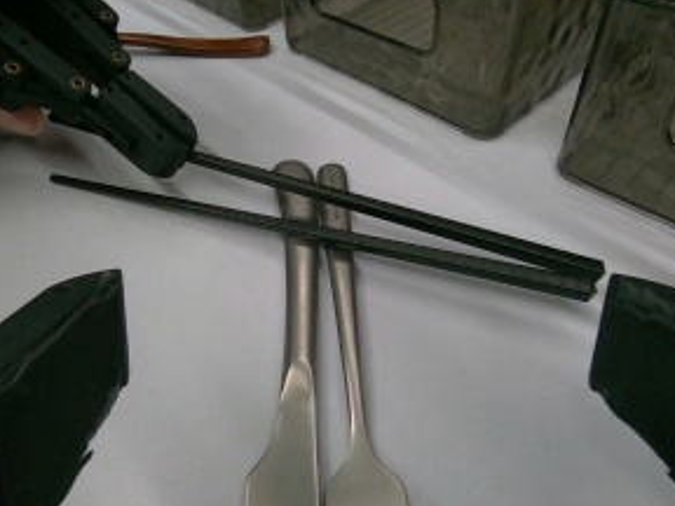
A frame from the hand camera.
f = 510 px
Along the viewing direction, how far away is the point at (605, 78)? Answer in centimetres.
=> 18.4 cm, roughly.
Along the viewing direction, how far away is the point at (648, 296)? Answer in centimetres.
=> 8.0 cm, roughly.
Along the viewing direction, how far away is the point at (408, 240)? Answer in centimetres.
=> 20.1 cm, roughly.
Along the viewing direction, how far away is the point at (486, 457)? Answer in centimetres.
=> 14.5 cm, roughly.
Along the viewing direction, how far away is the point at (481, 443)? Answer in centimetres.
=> 14.8 cm, roughly.
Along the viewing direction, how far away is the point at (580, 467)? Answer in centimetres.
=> 14.2 cm, roughly.
